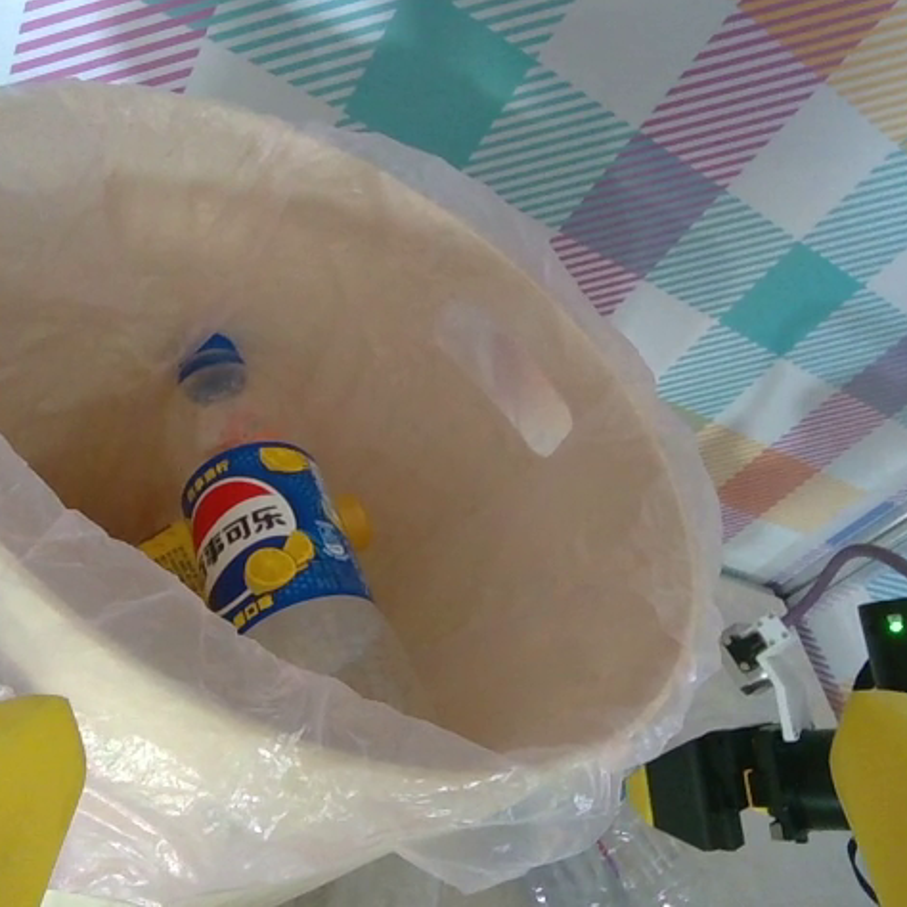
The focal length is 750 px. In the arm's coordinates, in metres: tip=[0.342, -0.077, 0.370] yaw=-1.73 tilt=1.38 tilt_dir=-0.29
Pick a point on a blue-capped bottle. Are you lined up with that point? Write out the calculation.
Blue-capped bottle: at (272, 544)
Spot straight below the gripper: (282, 874)
Offset right in the image ≈ 0.005 m
Offset up in the image ≈ 0.133 m
Image right, in the arm's axes = (cos(yaw), sin(yaw)) = (cos(-1.73), sin(-1.73)) = (-0.159, -0.987)
Image up, in the arm's axes = (-sin(yaw), cos(yaw)) = (0.987, -0.159)
Move = offset right × image right + offset up × image up = 0.005 × (-0.159, -0.987) + 0.133 × (0.987, -0.159) = (0.130, -0.026) m
Target = tip + move = (0.342, -0.077) + (0.130, -0.026) = (0.472, -0.103) m
Length of the move = √(0.130² + (-0.026)²) = 0.133 m
Lined up (within 0.02 m)? 0.133 ≥ 0.02, so no
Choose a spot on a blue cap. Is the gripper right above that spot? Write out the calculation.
Blue cap: at (217, 351)
Spot straight below the gripper: (282, 874)
Offset right in the image ≈ -0.037 m
Offset up in the image ≈ 0.256 m
Image right, in the arm's axes = (cos(yaw), sin(yaw)) = (cos(-1.73), sin(-1.73)) = (-0.159, -0.987)
Image up, in the arm's axes = (-sin(yaw), cos(yaw)) = (0.987, -0.159)
Move = offset right × image right + offset up × image up = -0.037 × (-0.159, -0.987) + 0.256 × (0.987, -0.159) = (0.259, -0.004) m
Target = tip + move = (0.342, -0.077) + (0.259, -0.004) = (0.601, -0.081) m
Length of the move = √(0.259² + (-0.004)²) = 0.259 m
Lined up (within 0.02 m)? 0.259 ≥ 0.02, so no
